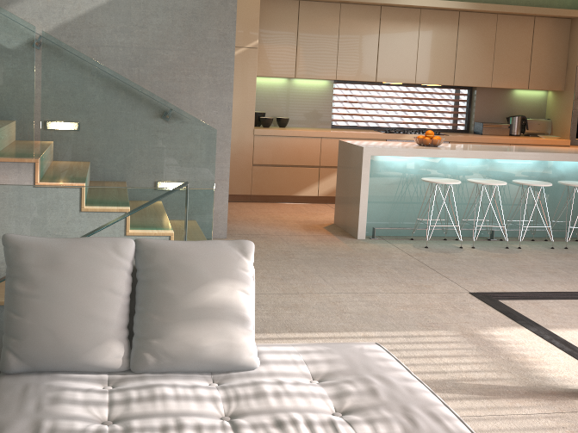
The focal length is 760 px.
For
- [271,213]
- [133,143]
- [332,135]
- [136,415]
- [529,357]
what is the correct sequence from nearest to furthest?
[136,415]
[529,357]
[133,143]
[271,213]
[332,135]

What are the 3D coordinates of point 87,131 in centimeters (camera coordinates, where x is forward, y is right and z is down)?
(540, -145, -61)

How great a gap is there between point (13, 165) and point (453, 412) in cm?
372

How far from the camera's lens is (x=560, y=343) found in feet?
15.5

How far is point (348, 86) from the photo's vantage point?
1005 cm

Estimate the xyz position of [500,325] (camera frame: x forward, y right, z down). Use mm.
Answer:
(5005, 1350, 696)

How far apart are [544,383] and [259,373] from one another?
6.10ft

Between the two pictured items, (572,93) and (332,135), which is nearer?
(332,135)

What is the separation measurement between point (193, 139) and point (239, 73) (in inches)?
139

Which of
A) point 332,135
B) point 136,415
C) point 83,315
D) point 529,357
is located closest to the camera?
point 136,415

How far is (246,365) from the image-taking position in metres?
2.92

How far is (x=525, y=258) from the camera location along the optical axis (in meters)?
7.03

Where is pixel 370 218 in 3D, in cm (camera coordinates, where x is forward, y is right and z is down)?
(762, 81, 1)

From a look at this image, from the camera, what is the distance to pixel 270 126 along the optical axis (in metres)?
9.43

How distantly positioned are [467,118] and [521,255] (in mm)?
3743

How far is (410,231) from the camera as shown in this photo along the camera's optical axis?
7.74m

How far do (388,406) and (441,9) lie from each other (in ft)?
25.7

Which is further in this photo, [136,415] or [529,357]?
[529,357]

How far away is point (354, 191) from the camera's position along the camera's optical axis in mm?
7547

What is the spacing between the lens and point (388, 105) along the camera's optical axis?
33.5 ft

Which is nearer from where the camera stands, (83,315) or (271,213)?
(83,315)

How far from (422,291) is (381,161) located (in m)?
2.13

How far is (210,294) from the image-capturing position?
2.87m
